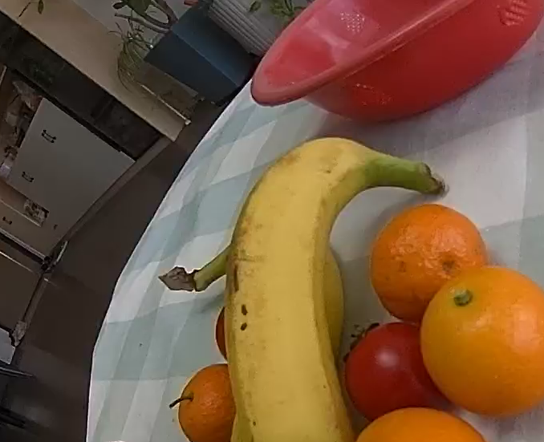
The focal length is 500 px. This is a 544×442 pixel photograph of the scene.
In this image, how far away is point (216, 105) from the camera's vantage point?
2.842 meters

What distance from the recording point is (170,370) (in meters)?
0.290

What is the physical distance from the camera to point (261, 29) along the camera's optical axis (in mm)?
2262

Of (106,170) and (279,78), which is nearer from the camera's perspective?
(279,78)

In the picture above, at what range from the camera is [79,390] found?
2.208 metres

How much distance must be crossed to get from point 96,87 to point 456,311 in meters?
3.289

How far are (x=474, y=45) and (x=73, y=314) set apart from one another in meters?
3.228

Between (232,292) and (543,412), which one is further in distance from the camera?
(232,292)

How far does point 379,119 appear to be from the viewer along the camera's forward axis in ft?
0.788

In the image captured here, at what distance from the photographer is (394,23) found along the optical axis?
1.039 feet

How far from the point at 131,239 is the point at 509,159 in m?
2.660

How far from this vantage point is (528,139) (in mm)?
171

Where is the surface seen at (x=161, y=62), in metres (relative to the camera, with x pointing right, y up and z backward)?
(-0.636, 0.872, -2.557)

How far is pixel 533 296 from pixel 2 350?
5.094 meters

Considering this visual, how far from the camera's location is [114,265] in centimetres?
269.9

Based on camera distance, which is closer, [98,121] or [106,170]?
[98,121]

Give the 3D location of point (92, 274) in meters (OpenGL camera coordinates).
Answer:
(-1.181, -0.283, -3.056)
